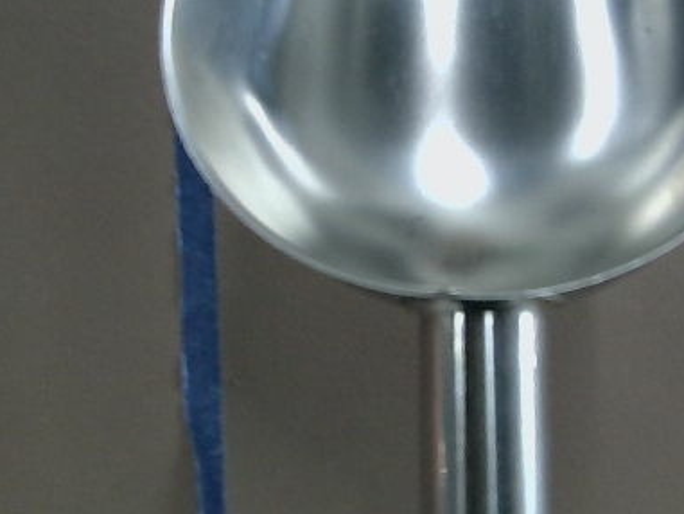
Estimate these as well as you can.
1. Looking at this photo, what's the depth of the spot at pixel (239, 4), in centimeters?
14.1 cm
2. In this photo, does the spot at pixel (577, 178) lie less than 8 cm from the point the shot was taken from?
No
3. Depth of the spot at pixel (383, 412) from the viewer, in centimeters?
22.1 cm
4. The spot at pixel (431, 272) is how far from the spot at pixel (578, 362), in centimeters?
10.1 cm
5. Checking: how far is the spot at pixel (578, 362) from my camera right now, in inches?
8.6 in
